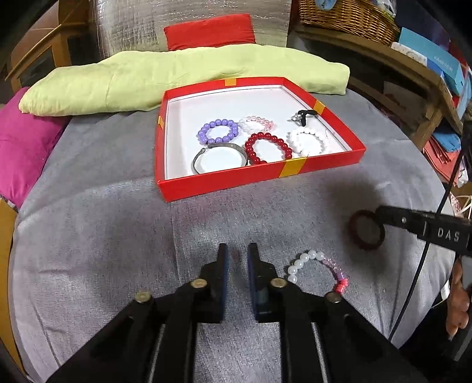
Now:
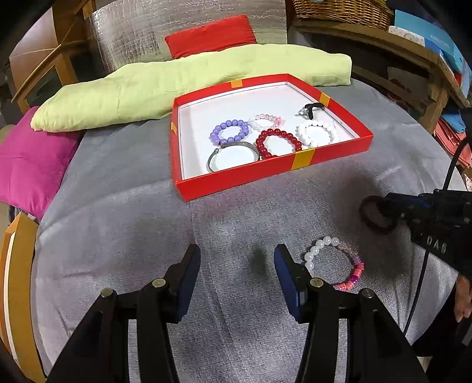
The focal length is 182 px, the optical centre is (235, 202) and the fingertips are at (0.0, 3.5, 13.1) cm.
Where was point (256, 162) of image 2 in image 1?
[243, 167]
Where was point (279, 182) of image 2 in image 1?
[266, 189]
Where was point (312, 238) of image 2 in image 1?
[296, 251]
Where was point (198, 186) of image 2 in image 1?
[181, 187]
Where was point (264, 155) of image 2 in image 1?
[253, 159]
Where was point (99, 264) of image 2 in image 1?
[75, 262]
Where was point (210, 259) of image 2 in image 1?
[190, 267]
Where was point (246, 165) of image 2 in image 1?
[233, 169]
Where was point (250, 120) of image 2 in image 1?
[240, 121]
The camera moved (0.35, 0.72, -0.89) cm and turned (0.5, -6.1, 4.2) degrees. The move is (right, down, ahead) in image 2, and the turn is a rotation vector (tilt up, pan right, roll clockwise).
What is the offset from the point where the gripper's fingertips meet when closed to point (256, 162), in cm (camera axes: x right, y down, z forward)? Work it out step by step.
Match in image 1: (243, 167)
Lens distortion: small
Corrected for the turn = (243, 167) rotated by (-0.5, 6.1, -4.2) degrees = (260, 167)
Parallax in y = 167 - 162 = 5 px, too small to triangulate
Estimated depth ≈ 17.6 cm
Right of the camera = (x - centre x) · depth / focal length = (256 - 235) · 17.6 / 182 = 2.0 cm
Down from the camera = (y - centre y) · depth / focal length = (162 - 202) · 17.6 / 182 = -3.9 cm
Offset = (right, down, depth) - fingertips = (2.0, -3.9, 17.6) - (0.0, 3.5, 13.1) = (2.0, -7.4, 4.5) cm
Between the fingers? no
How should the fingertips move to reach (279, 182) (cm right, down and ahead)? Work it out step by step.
Match in image 1: (266, 189)
Lens distortion: small
Corrected for the turn = (266, 189) rotated by (-0.5, 6.1, -4.2) degrees = (285, 187)
Parallax in x = 285 - 279 = 6 px, too small to triangulate
Estimated depth ≈ 19.3 cm
Right of the camera = (x - centre x) · depth / focal length = (279 - 235) · 19.3 / 182 = 4.7 cm
Down from the camera = (y - centre y) · depth / focal length = (182 - 202) · 19.3 / 182 = -2.1 cm
Offset = (right, down, depth) - fingertips = (4.7, -2.1, 19.3) - (0.0, 3.5, 13.1) = (4.7, -5.6, 6.2) cm
Between the fingers? no
